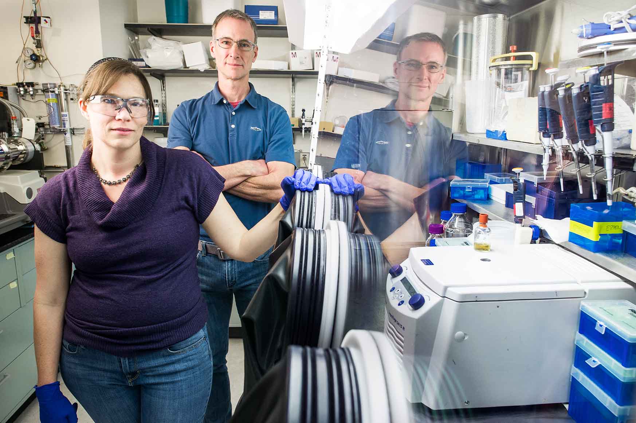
Q1. What's the camera's distance to the pipette located at (604,115), in cm?
A1. 86.7

Q2. Hey, which is nearer the camera, the spot at pixel (599,95) or the spot at pixel (362,80)?
A2. spot at pixel (599,95)

Q3. The spot at pixel (504,158): less than 200 centimeters from camera?
A3. Yep

Q4. What's the camera's distance to the spot at pixel (134,328), in cm?
A4. 109.8

